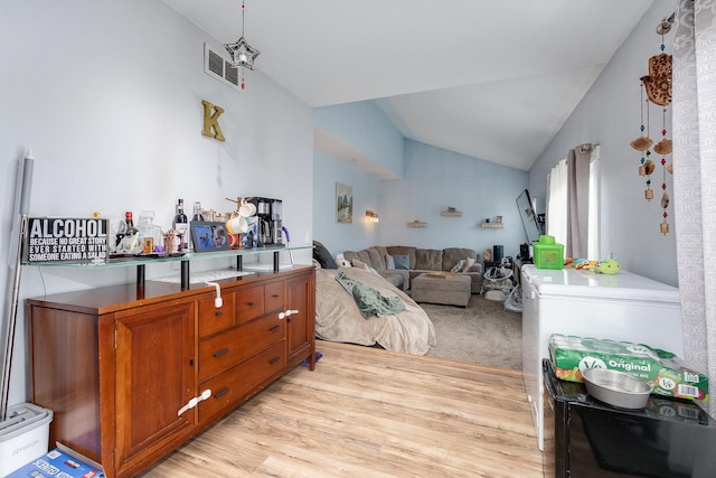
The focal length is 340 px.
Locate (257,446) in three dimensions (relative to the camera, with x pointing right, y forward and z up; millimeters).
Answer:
(-507, 1718, -1048)

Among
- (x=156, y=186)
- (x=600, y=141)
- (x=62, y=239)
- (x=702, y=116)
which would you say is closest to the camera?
(x=702, y=116)

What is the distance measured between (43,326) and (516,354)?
11.7 ft

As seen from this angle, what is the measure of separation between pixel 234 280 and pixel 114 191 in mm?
739

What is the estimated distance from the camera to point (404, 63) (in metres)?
2.60

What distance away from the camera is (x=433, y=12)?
1.99 m

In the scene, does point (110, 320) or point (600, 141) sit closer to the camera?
point (110, 320)

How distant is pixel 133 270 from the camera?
1848mm

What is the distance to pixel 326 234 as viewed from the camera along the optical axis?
5.68 m

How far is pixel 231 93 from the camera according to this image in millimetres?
2451

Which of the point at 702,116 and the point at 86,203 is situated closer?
the point at 702,116

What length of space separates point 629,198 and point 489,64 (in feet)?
4.47

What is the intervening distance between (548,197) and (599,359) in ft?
12.7

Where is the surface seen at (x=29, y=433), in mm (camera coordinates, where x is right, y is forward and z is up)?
(-1197, 1236, -709)

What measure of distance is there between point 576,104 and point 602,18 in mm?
1689

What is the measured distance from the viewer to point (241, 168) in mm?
2564

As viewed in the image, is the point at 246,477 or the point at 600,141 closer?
the point at 246,477

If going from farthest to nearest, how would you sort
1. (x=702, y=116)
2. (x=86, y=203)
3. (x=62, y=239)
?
(x=86, y=203)
(x=62, y=239)
(x=702, y=116)

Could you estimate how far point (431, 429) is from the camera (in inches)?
73.3

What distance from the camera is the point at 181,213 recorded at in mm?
2000

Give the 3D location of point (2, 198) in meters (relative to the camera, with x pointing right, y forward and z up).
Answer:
(-1.39, 1.33, 0.16)

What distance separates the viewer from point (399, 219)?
8320 mm

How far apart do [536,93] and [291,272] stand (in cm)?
312
